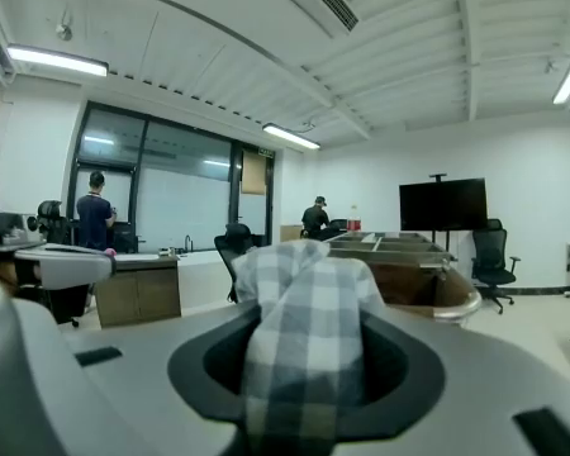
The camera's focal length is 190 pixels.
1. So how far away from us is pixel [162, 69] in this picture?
around 175.2 cm
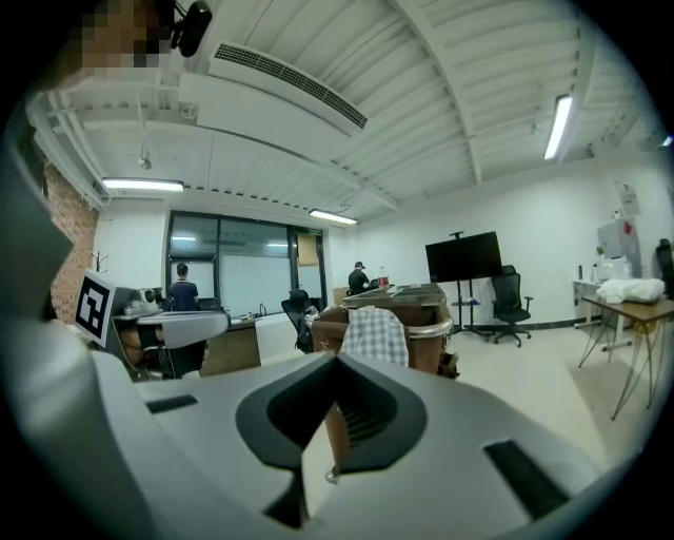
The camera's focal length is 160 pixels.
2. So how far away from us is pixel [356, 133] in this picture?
around 133.2 cm
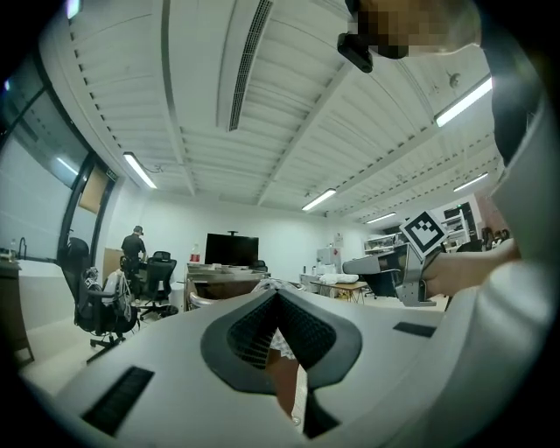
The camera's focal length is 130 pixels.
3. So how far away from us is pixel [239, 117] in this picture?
around 125.6 cm
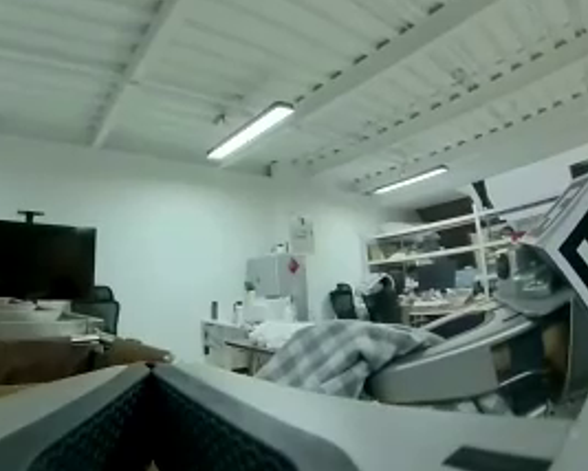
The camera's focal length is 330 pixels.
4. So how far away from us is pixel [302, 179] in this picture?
around 546.8 cm
